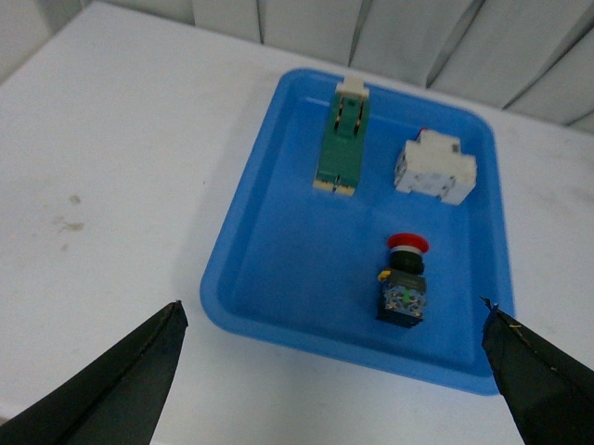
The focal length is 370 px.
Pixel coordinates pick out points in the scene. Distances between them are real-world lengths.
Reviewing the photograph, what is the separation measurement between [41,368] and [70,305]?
49 mm

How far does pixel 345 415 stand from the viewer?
0.280 m

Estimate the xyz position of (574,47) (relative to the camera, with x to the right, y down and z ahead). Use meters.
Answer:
(0.302, -0.196, 0.400)

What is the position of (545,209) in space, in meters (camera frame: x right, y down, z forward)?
(0.282, -0.020, 0.416)

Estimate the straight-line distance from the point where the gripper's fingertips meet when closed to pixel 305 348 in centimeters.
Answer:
18.4

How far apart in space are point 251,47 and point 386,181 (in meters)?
0.264

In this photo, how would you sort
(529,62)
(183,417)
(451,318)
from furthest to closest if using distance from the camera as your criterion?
(529,62) → (451,318) → (183,417)

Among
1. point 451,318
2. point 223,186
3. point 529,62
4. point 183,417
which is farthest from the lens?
point 529,62

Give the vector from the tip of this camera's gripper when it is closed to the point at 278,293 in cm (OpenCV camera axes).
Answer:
(-2.4, 3.6, 22.1)

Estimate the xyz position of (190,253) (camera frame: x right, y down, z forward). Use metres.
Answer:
(-0.095, 0.023, 0.333)

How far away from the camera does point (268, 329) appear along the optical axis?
10.86 inches

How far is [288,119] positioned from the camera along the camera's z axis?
0.423 metres

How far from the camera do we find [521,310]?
347mm

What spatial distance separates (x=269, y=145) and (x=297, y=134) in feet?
0.207

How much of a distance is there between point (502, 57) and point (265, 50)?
0.954ft

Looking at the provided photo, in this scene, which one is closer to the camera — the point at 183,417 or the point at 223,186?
the point at 183,417

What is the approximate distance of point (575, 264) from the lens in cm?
38.3

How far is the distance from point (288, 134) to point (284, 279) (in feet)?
0.577

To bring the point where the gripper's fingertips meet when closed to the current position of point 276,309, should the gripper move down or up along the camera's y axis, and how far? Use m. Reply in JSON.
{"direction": "down", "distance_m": 0.048}

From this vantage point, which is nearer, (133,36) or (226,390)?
(226,390)

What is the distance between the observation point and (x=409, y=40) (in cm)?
43.5

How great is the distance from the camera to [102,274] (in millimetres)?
313

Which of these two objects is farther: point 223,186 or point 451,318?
point 223,186

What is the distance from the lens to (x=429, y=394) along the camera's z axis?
0.970ft

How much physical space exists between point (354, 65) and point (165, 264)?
0.353m

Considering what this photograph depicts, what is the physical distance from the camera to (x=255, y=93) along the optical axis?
1.480 feet

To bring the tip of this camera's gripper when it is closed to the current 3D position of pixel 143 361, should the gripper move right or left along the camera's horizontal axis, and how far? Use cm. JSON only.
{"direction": "left", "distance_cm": 4.1}
